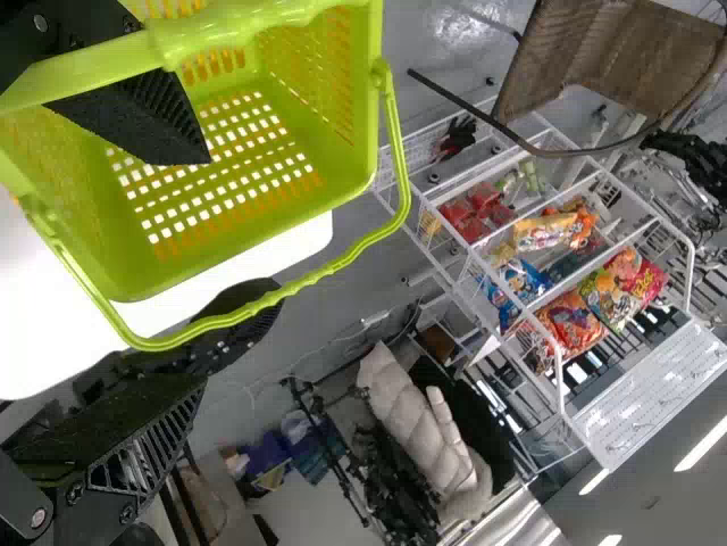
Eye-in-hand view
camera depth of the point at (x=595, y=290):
1667 mm
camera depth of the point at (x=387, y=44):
1532 mm
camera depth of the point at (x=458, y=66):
1816 mm
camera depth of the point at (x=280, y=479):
4148 mm
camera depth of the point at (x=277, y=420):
3824 mm
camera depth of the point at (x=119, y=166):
420 mm
